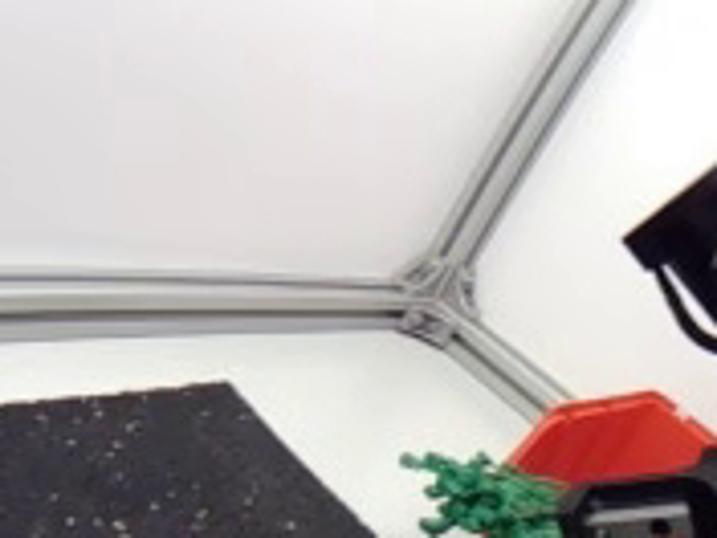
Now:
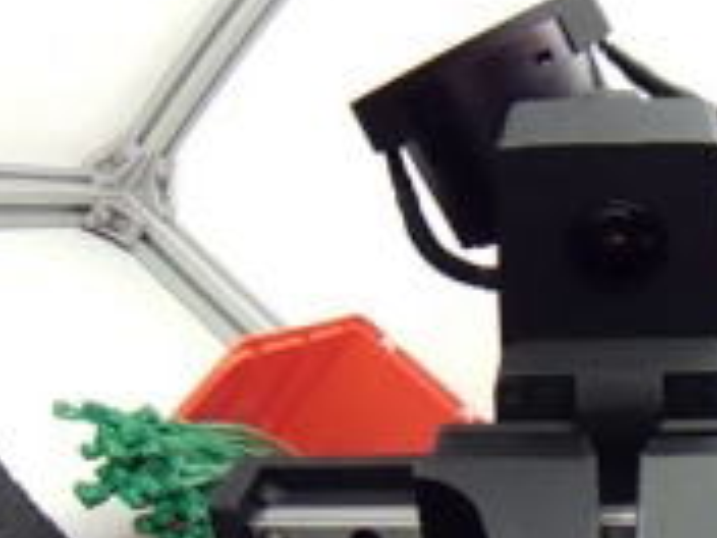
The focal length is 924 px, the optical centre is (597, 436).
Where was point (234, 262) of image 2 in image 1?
[531, 353]
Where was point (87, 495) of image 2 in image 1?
[431, 526]
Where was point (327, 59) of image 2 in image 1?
[603, 172]
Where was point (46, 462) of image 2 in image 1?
[391, 509]
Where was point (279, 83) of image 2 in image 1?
[559, 198]
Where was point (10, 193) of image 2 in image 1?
[335, 301]
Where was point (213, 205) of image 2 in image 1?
[515, 307]
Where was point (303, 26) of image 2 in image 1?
[571, 147]
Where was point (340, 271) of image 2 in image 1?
[632, 357]
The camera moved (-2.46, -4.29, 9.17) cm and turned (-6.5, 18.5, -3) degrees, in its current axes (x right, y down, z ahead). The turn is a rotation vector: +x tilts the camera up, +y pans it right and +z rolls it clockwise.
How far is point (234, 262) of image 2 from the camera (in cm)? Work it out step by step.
In image 1: (531, 353)
Lens distortion: too large to triangulate
Depth ≈ 78.7 cm
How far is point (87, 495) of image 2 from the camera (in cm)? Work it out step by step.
In image 1: (431, 526)
Lens distortion: too large to triangulate
Depth ≈ 38.8 cm
